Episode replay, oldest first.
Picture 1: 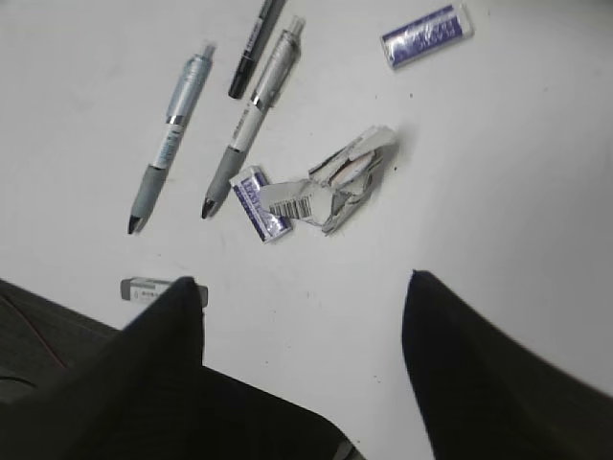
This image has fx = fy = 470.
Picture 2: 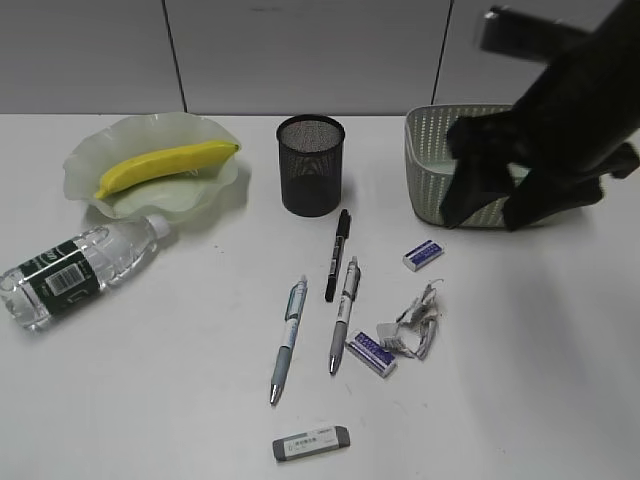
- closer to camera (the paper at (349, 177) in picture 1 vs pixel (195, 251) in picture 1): paper at (349, 177) in picture 1
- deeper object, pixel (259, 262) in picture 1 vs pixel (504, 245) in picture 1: pixel (259, 262) in picture 1
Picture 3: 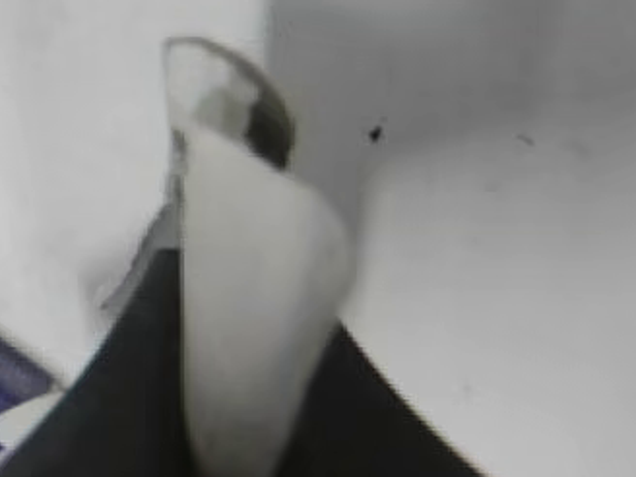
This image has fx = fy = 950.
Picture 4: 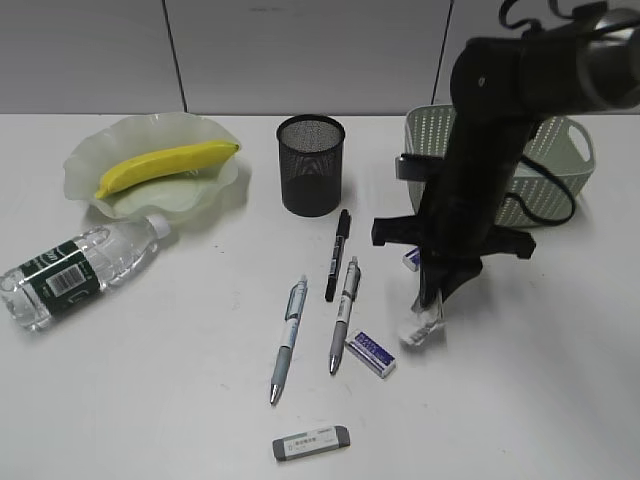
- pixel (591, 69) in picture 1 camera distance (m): 0.252
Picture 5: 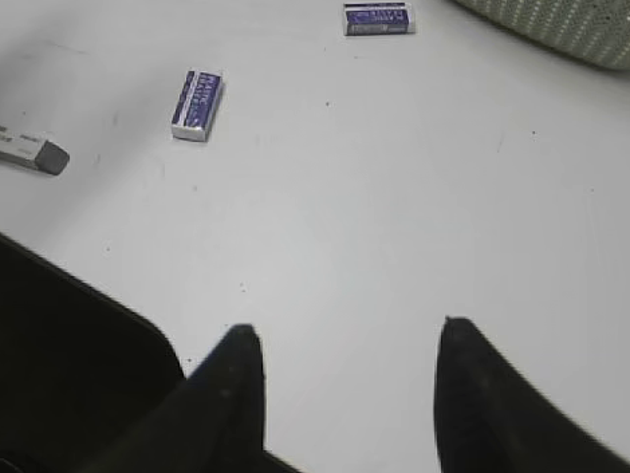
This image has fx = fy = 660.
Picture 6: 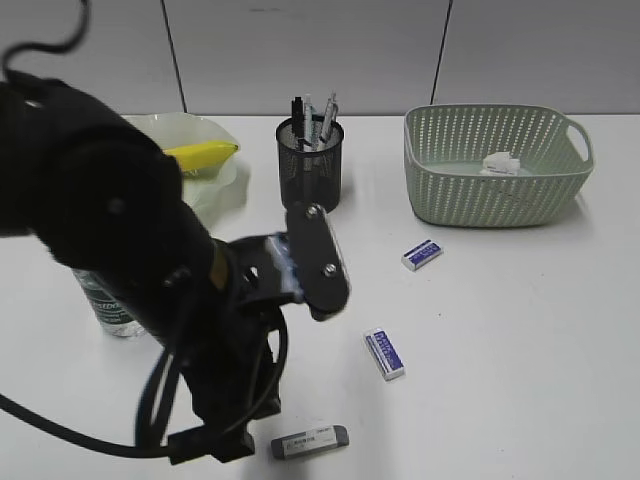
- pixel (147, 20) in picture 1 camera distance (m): 0.320
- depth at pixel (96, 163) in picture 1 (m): 0.341
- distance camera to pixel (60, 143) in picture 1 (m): 0.347
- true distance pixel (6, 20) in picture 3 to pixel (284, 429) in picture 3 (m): 0.075
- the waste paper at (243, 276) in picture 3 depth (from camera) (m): 0.103
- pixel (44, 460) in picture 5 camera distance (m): 0.945
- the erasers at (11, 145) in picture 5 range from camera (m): 0.371
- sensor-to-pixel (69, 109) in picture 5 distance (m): 0.398
